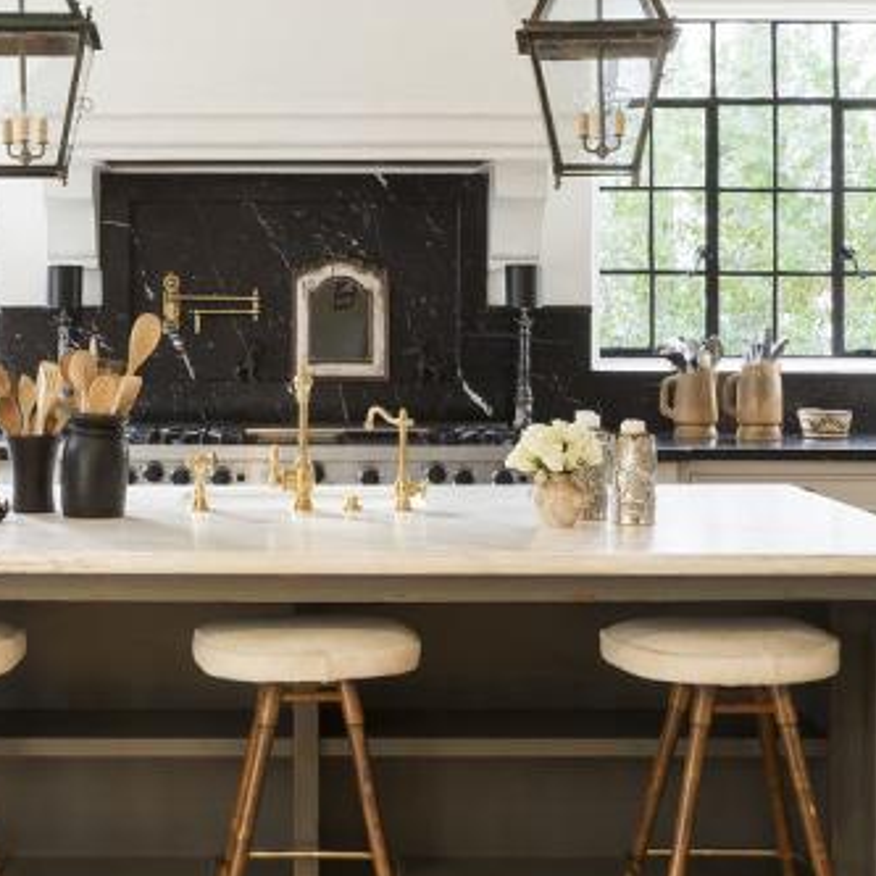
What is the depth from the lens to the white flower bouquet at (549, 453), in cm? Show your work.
Opposite edges: (506, 458), (603, 452)
Actual size across the view ≈ 19.5 cm
Apparent size = sqrt((603 - 506)^2 + (458 - 452)^2) = 97 px
Focal length ≈ 1740 px
Depth = focal length * actual size / apparent size = 1740 * 19.5 / 97 = 349.8 cm
